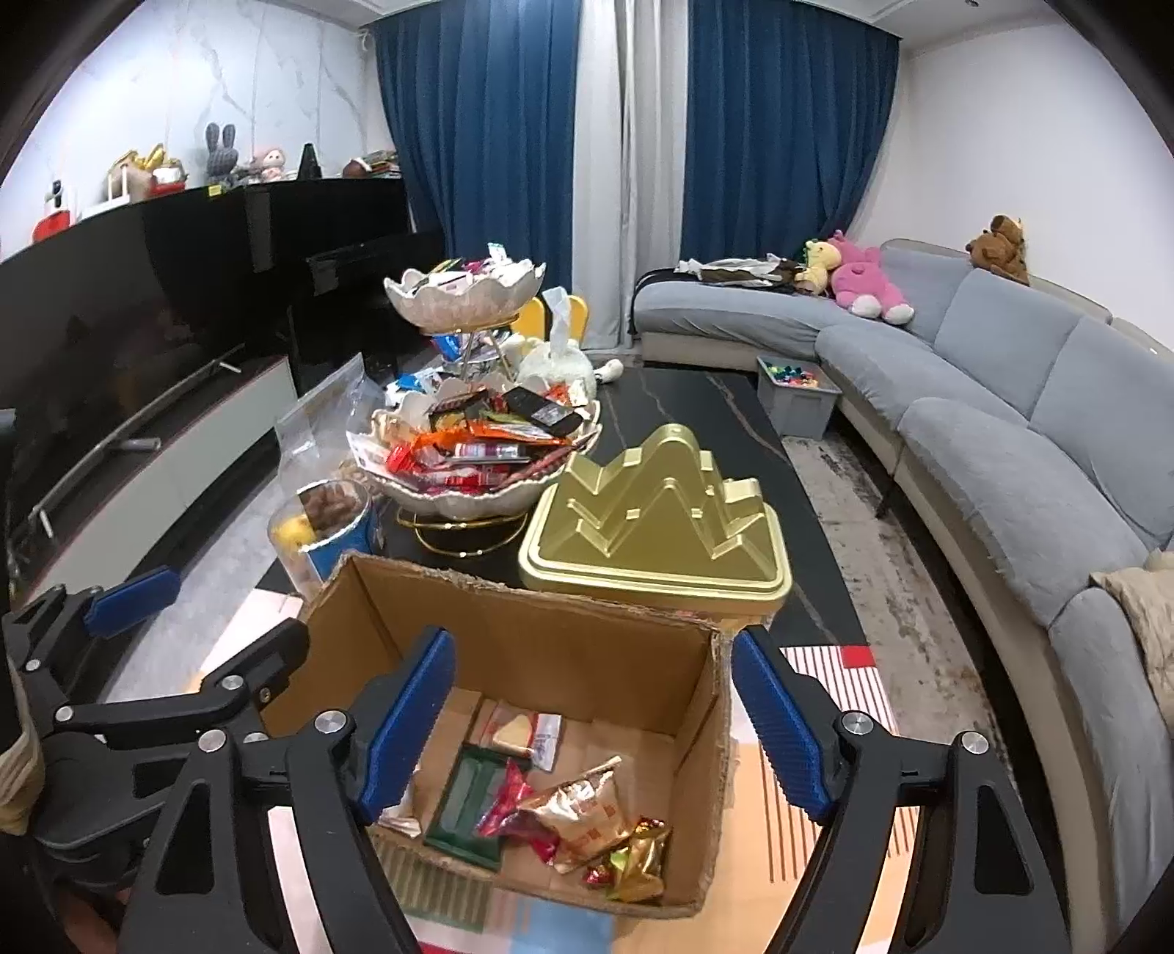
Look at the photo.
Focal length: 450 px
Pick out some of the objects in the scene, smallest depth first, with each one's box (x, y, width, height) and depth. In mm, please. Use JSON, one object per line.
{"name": "gold snack packet", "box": [608, 818, 63, 85], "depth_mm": 195}
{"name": "red candy wrapper", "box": [582, 863, 33, 25], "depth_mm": 211}
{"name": "gold snack packet", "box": [518, 756, 113, 118], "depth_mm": 217}
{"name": "red candy wrapper", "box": [475, 760, 85, 104], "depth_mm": 218}
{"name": "cardboard box", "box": [265, 554, 465, 365], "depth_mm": 268}
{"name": "gold plastic container", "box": [519, 424, 273, 194], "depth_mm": 309}
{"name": "red candy wrapper", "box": [384, 443, 30, 30], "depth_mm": 434}
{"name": "red candy wrapper", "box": [416, 465, 95, 27], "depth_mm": 444}
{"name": "gray plastic bin", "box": [757, 356, 84, 83], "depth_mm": 1487}
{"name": "pink plush toy", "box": [831, 261, 83, 64], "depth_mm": 1685}
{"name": "pink plush toy", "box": [828, 230, 52, 34], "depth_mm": 1843}

